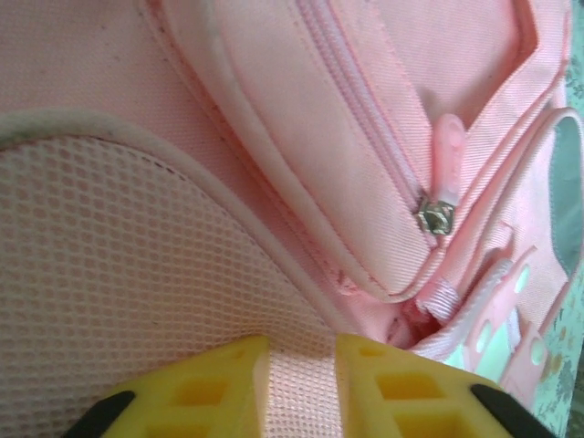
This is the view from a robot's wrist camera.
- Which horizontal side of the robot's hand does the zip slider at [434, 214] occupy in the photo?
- right
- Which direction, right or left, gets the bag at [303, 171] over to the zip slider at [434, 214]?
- right
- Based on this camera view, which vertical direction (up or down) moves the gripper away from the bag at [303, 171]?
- down
